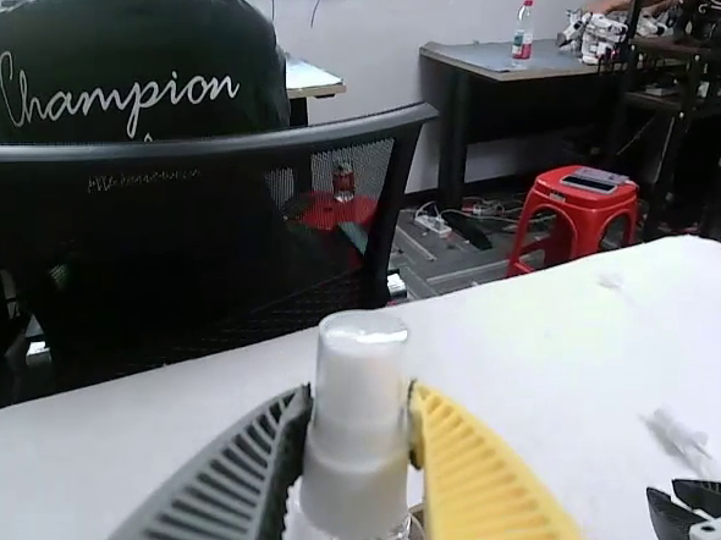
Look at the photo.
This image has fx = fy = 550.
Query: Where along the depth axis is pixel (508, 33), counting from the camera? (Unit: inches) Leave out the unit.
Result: 83.5
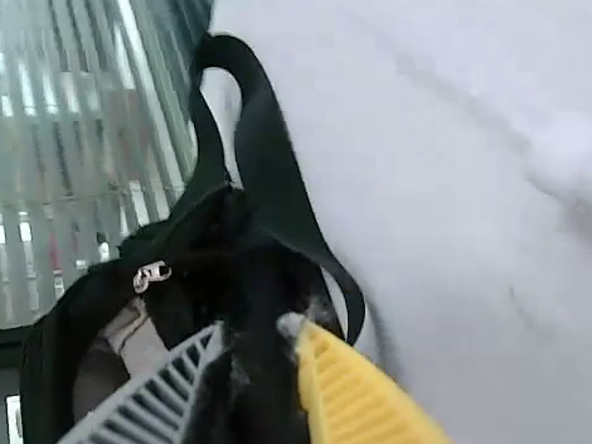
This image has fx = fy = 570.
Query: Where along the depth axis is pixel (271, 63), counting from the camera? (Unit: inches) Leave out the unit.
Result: 14.5
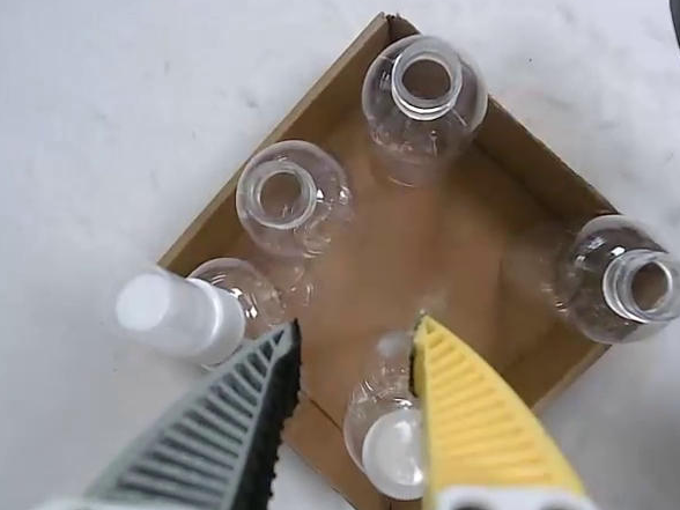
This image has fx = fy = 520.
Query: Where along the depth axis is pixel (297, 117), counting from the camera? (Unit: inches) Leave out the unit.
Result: 8.7
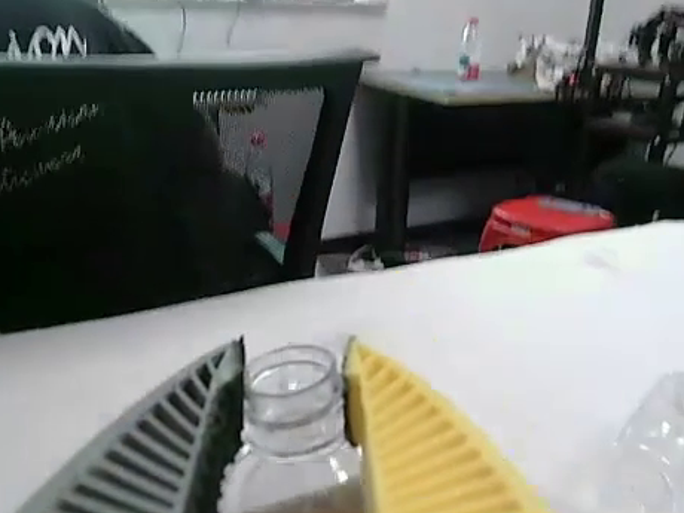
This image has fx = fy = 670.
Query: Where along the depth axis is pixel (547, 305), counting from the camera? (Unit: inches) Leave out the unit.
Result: 19.1
